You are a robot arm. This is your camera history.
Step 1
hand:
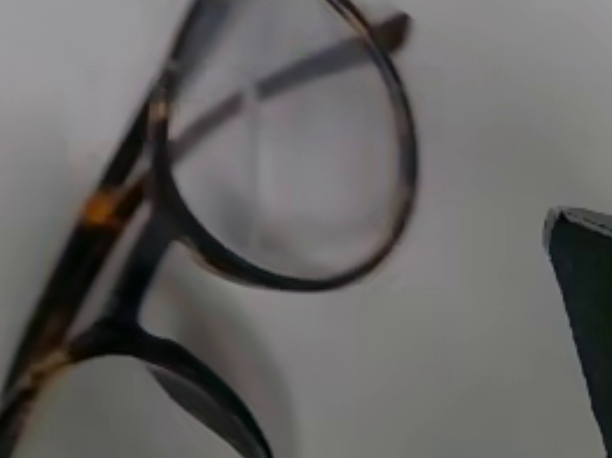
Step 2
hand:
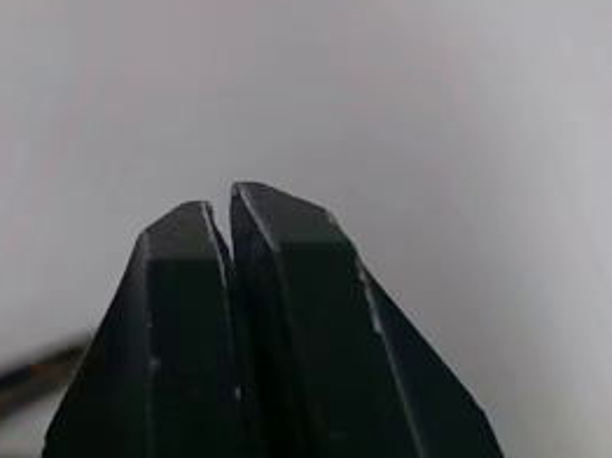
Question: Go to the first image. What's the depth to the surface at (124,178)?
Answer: 15.2 centimeters

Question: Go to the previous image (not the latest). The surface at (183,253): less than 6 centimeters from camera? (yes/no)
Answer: no

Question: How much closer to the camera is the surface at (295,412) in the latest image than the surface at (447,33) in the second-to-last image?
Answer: 9.9 centimeters

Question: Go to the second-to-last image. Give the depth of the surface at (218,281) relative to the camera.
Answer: 14.8 centimeters

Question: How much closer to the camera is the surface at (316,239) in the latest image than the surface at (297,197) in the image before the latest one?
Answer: 7.5 centimeters

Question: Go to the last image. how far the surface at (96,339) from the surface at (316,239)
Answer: 2.0 centimeters

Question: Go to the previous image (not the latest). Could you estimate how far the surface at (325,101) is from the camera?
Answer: 16.0 centimeters

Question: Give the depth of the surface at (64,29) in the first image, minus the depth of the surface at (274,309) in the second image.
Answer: 8.6 centimeters

